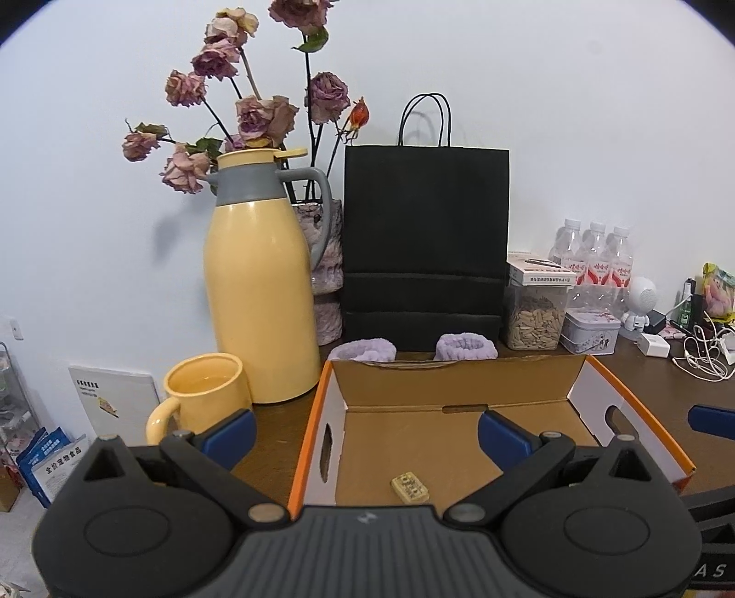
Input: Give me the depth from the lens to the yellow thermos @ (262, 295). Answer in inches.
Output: Estimated at 14.8 inches.
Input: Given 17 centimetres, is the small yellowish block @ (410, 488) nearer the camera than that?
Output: No
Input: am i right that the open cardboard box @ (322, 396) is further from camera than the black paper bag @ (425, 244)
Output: No
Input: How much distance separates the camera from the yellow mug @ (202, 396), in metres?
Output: It's roughly 0.309 metres from the lens.
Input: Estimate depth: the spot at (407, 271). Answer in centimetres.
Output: The camera is 52.2 centimetres from the spot at (407, 271).
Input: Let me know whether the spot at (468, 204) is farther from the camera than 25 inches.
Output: No
